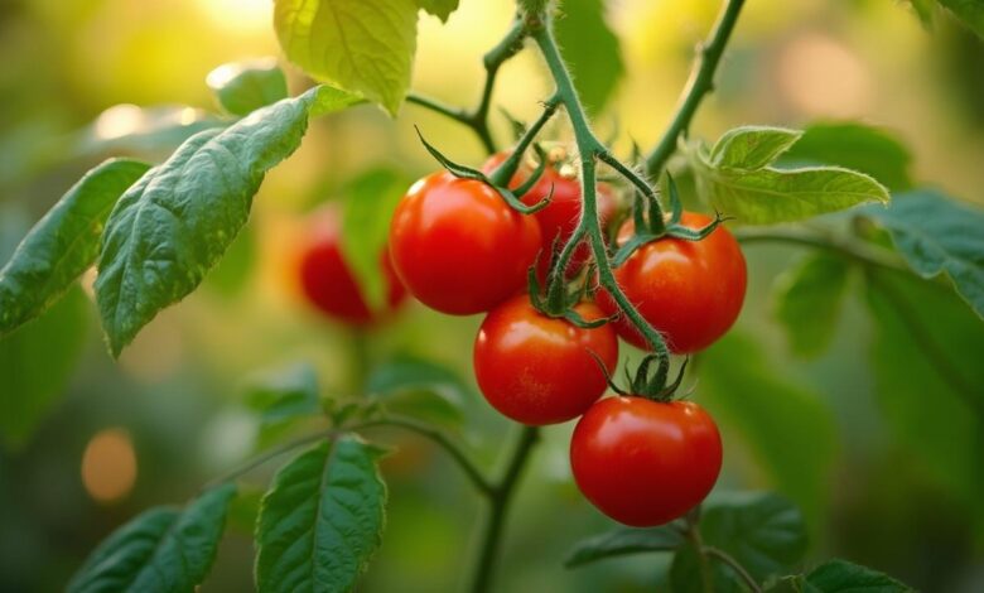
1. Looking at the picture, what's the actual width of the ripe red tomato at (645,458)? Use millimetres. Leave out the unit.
35
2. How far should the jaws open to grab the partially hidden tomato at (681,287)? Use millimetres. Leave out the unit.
34
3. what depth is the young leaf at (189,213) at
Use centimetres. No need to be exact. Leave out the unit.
33
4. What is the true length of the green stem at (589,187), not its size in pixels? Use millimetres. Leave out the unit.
84
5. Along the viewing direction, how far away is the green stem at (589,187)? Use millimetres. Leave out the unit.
362
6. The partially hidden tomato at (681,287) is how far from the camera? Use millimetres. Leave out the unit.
362
